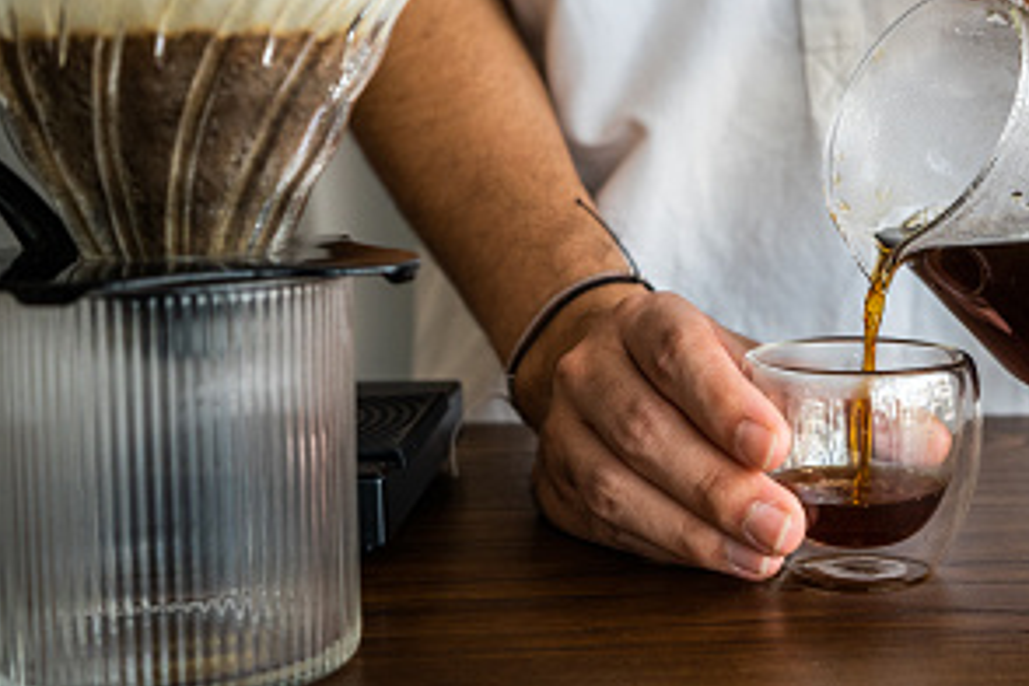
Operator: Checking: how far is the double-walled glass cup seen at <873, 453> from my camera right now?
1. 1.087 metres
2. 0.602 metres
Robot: 2
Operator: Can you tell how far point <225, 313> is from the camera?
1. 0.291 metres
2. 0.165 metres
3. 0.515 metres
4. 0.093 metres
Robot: 3
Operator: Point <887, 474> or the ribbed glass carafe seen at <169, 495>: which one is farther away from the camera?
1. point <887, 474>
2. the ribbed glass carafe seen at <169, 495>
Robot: 1
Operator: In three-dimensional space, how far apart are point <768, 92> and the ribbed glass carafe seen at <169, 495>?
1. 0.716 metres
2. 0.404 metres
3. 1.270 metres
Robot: 2
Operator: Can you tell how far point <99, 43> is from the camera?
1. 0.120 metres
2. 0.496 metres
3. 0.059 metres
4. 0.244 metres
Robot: 2
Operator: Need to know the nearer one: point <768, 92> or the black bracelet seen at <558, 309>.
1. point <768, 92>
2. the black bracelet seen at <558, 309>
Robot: 2
